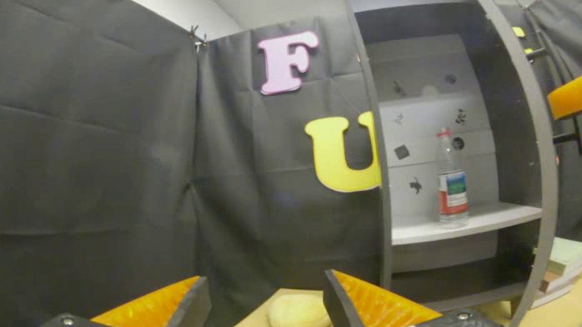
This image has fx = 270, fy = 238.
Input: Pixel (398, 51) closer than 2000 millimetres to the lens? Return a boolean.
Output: True
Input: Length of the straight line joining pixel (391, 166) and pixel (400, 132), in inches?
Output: 4.9 inches
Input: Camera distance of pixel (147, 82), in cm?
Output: 92.5 centimetres.
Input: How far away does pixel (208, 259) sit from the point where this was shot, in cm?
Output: Roughly 105.9 centimetres.
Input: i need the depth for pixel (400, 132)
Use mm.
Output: 773 millimetres, roughly.
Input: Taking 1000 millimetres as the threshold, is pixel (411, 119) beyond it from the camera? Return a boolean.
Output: False
